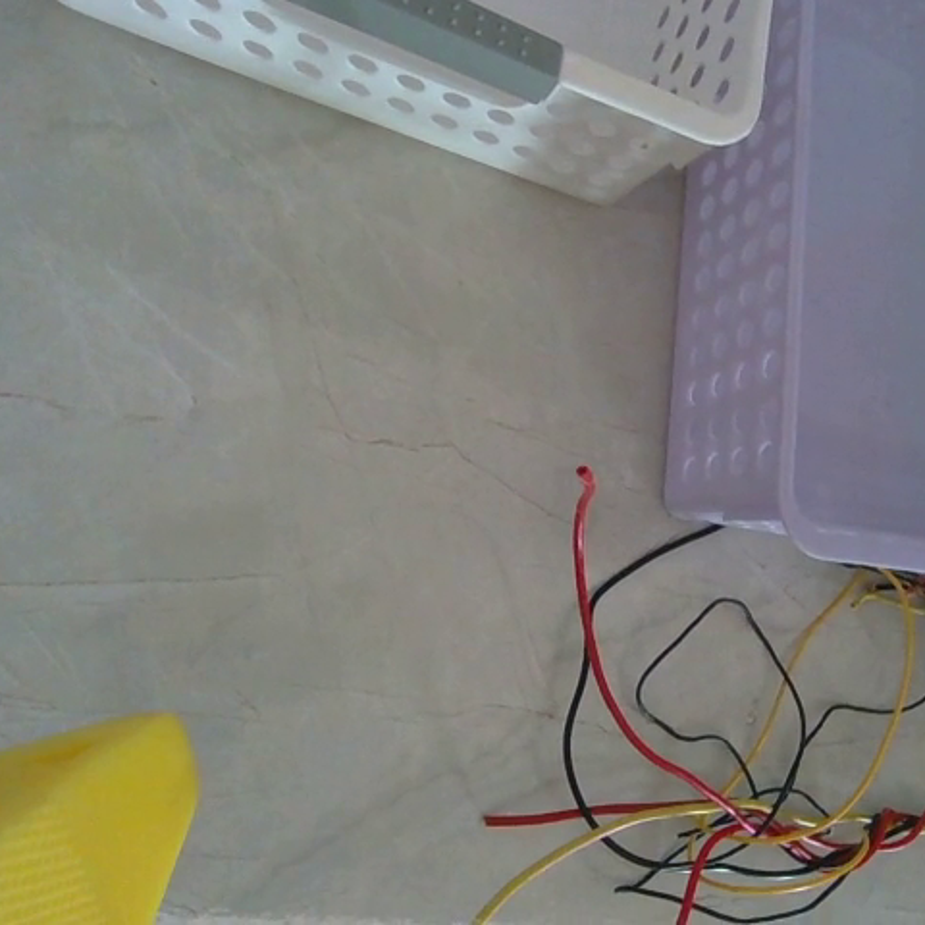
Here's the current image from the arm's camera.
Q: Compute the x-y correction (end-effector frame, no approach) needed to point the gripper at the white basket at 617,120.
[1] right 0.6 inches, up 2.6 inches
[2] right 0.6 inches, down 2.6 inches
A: [1]
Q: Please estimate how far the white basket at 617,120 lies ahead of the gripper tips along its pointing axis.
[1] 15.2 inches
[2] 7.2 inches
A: [2]
